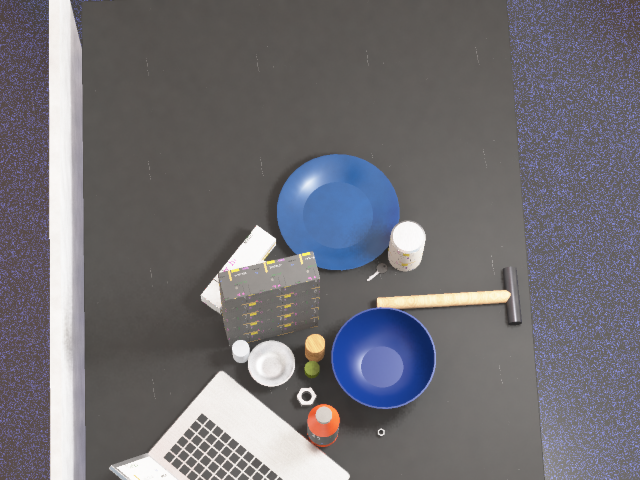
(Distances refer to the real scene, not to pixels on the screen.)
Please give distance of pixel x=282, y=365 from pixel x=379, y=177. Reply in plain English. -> A string stretched from pixel x=282, y=365 to pixel x=379, y=177 would measure 0.42 m.
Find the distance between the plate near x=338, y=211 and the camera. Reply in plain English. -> The camera sees the plate near x=338, y=211 at a depth of 3.98 m.
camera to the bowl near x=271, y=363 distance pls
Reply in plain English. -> The depth of the bowl near x=271, y=363 is 3.88 m.
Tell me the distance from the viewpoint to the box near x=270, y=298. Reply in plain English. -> The box near x=270, y=298 is at a depth of 3.65 m.
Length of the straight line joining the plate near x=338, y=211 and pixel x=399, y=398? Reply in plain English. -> The distance from the plate near x=338, y=211 to pixel x=399, y=398 is 0.40 m.
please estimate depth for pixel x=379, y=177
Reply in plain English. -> The depth at pixel x=379, y=177 is 3.98 m.
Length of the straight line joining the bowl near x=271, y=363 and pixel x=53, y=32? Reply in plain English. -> Measured in 3D, the distance from the bowl near x=271, y=363 to pixel x=53, y=32 is 0.76 m.
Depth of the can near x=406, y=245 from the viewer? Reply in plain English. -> From the viewpoint of this photo, the can near x=406, y=245 is 3.83 m away.
